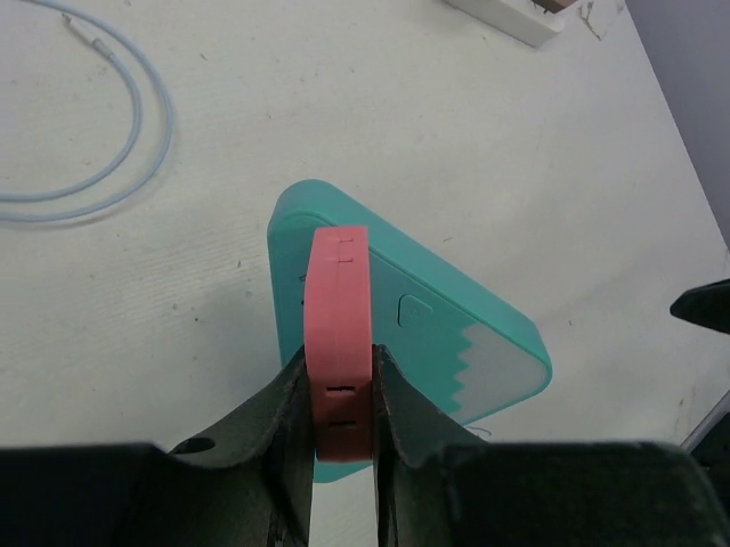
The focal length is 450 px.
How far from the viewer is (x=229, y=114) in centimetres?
28.3

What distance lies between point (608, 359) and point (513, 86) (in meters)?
0.268

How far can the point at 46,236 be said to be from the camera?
22.7 cm

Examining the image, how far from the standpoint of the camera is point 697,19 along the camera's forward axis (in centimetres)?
53.3

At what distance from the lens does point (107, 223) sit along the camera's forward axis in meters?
0.240

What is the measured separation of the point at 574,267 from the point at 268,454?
0.391 meters

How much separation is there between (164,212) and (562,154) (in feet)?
1.176

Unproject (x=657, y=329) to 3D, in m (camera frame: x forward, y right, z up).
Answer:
(0.445, 0.288, -0.053)

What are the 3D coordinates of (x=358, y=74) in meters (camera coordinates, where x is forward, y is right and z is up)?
(0.335, -0.010, 0.153)

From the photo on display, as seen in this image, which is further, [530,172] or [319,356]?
[530,172]

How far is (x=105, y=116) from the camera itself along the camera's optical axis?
0.250m

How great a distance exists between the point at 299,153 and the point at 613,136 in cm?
35.8

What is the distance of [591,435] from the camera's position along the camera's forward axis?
376mm

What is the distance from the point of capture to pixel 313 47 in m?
0.321

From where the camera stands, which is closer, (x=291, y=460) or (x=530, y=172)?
(x=291, y=460)

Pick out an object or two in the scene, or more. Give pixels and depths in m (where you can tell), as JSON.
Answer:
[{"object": "pink flat plastic plug", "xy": [339, 308], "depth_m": 0.111}, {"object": "teal rounded triangular plastic socket", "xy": [456, 342], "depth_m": 0.177}, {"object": "pale blue cable", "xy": [130, 144]}]

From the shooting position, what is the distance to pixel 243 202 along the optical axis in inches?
10.90

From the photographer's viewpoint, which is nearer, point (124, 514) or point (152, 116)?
point (124, 514)
